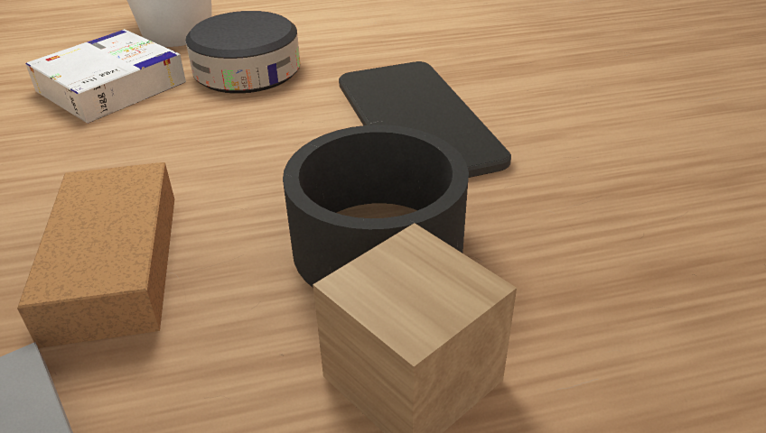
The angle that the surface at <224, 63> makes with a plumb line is 0°.
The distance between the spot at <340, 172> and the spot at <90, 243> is 5.2 in.
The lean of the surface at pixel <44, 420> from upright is 90°.
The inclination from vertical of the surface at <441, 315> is 90°.
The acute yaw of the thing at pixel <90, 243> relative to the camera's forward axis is 10°.
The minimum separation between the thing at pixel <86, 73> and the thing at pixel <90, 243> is 4.2 in.
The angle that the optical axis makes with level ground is 38°.
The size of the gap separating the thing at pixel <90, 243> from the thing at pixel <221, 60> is 5.2 in.
